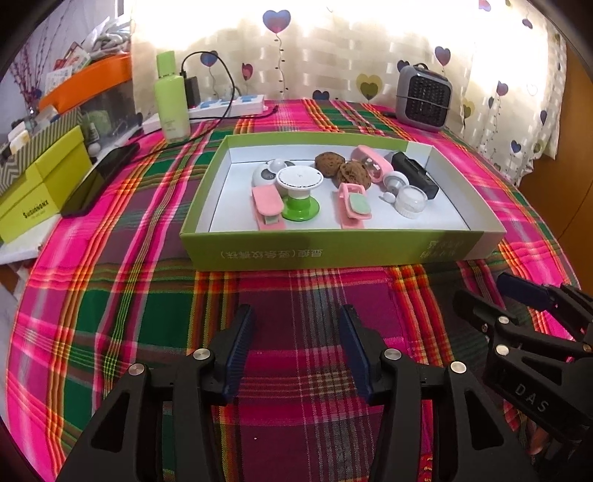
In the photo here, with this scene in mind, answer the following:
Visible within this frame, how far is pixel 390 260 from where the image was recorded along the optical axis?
14.0cm

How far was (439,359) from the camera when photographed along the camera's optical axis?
105 mm

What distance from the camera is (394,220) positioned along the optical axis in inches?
6.98

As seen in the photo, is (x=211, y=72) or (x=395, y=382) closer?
(x=395, y=382)

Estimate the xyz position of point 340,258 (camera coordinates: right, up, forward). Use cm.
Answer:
(2.7, -0.4, 13.7)

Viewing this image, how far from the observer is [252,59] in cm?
37.9

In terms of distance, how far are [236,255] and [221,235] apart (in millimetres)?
18

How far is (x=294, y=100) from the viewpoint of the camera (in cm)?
43.5

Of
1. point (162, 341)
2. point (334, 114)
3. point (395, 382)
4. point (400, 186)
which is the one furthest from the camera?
point (334, 114)

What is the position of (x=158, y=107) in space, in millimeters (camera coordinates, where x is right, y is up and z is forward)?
(-203, 214, 242)

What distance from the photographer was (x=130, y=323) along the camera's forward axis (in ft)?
0.381

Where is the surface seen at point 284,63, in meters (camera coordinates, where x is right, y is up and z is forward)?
(-0.027, 0.433, 0.391)

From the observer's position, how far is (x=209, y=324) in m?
0.121

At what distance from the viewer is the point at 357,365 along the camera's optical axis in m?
0.079

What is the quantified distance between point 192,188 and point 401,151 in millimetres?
226

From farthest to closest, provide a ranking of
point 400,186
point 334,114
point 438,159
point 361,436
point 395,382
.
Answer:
point 334,114, point 438,159, point 400,186, point 361,436, point 395,382

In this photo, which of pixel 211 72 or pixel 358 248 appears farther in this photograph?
pixel 211 72

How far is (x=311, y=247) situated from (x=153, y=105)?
590 mm

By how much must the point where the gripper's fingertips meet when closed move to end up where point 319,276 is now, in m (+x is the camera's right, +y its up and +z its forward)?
(0.015, 0.020, 0.012)

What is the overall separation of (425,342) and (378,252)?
0.208 ft

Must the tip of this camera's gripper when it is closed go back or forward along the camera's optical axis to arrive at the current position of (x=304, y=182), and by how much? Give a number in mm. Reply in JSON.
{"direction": "forward", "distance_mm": 21}

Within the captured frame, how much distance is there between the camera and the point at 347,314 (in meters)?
0.105

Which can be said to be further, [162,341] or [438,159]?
[438,159]

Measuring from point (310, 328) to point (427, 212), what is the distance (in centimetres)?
15.4

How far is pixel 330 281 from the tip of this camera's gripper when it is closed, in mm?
29

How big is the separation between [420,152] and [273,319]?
0.790 feet

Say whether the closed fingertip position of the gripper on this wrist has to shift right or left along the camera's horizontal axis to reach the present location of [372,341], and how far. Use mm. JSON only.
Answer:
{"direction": "right", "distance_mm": 31}
